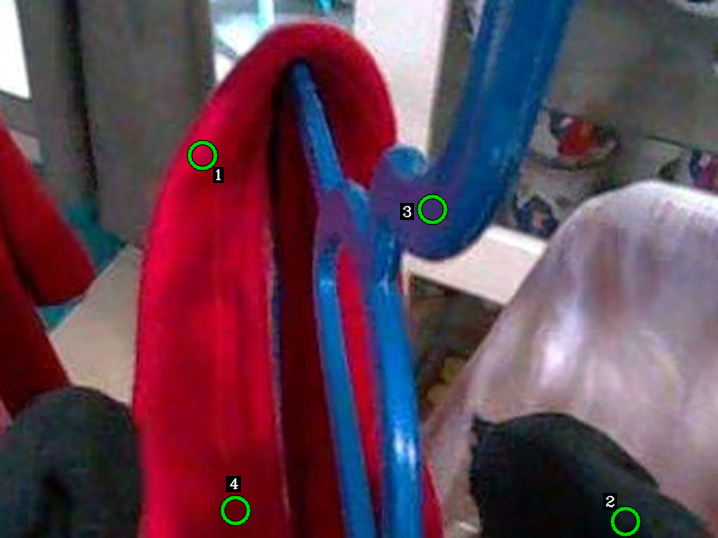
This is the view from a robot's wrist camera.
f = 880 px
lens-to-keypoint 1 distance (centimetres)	16.5
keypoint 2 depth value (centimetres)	7.7
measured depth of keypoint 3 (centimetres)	8.5
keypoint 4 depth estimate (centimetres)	15.3
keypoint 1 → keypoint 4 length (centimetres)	6.6
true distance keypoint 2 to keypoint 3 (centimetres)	3.3
